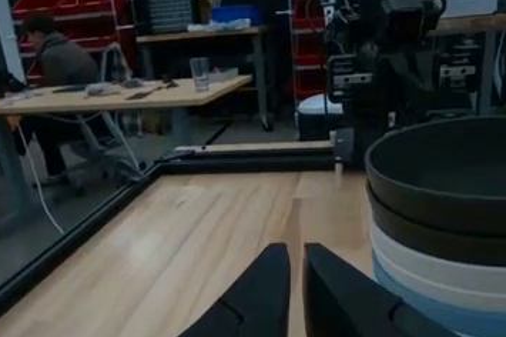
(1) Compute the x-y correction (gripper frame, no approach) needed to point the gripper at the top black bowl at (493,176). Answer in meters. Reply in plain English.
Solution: The sideways and vertical offset from the gripper's axis to the top black bowl at (493,176) is 0.162 m right and 0.052 m down.
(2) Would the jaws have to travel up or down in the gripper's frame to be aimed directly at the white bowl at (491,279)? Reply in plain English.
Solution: In gripper coordinates, pointing straight at the white bowl at (491,279) requires the gripper to move down.
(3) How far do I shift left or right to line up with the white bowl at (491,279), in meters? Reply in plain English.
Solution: The left/right gap between the gripper fingers and the white bowl at (491,279) measures 0.115 m right.
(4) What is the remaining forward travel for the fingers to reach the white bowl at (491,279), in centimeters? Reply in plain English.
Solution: In the pointing direction, the distance still to close between the jaws and the white bowl at (491,279) is 12.3 cm.
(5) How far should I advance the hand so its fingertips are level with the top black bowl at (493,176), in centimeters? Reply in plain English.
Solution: Moving straight along its axis, the tool tip reaches the level of the top black bowl at (493,176) after 22.8 cm.
